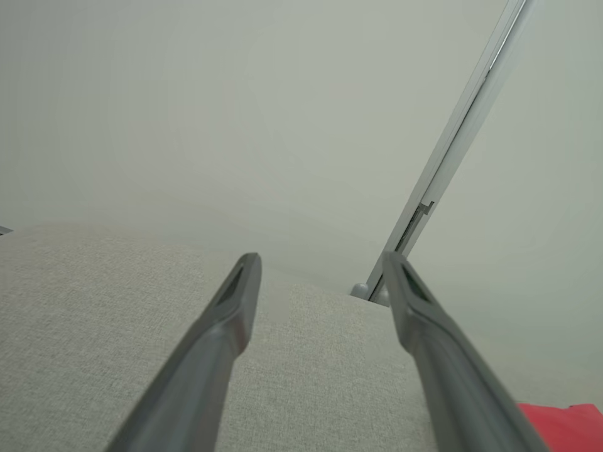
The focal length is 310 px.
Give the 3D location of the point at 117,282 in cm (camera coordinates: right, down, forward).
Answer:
(-17.8, 5.6, 30.9)

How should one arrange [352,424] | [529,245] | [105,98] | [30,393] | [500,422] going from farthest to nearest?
[529,245]
[105,98]
[352,424]
[30,393]
[500,422]

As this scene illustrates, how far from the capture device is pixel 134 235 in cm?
41.4

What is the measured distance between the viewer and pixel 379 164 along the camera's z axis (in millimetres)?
662

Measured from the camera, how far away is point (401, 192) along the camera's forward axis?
682 mm

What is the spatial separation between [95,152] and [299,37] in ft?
1.57

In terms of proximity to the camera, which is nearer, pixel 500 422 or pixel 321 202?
pixel 500 422

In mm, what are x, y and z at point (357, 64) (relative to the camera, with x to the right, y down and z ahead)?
(109, -315, 599)

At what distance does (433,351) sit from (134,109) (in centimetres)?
72.5

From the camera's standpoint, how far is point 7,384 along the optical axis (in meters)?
0.19

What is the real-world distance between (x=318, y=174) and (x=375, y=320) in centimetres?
37.0

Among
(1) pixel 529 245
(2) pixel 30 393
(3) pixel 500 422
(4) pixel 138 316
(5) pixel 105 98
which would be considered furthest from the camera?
(1) pixel 529 245

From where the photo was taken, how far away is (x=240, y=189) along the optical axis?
27.14 inches

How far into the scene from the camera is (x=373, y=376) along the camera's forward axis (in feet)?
0.95

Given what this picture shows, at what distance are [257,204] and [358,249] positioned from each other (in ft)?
0.85

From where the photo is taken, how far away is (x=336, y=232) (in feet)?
2.36

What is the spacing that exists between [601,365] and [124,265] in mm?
1276

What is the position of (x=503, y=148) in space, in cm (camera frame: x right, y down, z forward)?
(44.3, -17.1, 63.7)

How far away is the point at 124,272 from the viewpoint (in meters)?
0.33

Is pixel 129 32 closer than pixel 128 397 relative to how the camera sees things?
No

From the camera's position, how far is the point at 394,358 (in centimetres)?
32.6

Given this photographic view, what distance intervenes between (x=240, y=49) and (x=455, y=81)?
42.5 centimetres

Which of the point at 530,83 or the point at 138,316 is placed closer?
the point at 138,316
